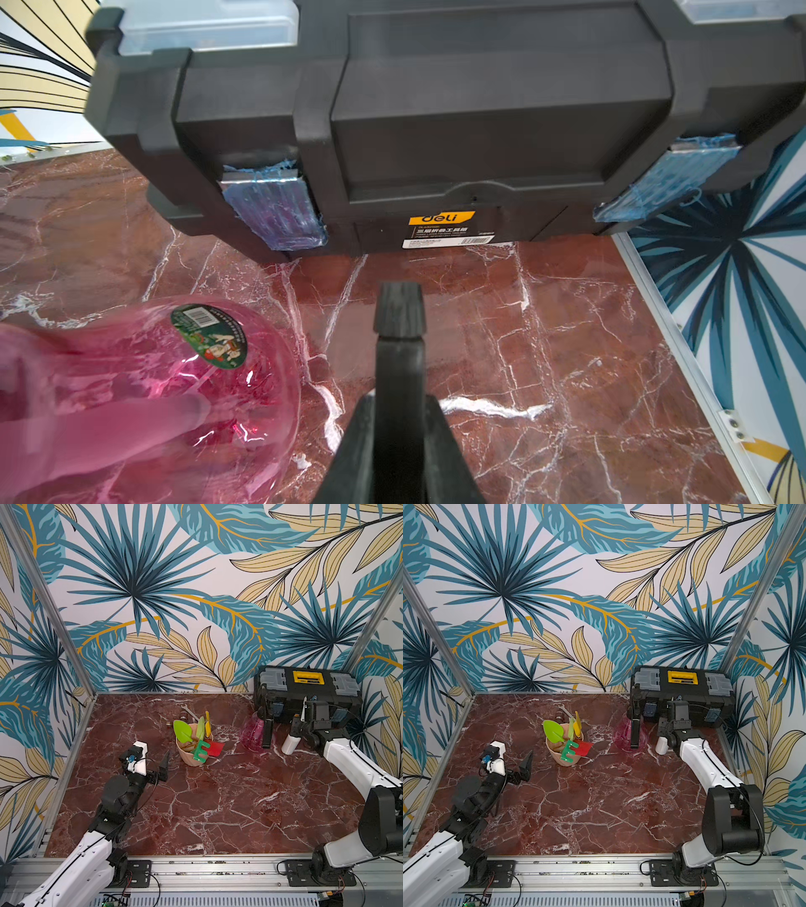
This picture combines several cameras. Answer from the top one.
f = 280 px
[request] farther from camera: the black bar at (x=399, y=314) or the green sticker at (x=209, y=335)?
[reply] I think the green sticker.
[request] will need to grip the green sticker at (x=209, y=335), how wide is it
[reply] Best guess: 0.028 m.
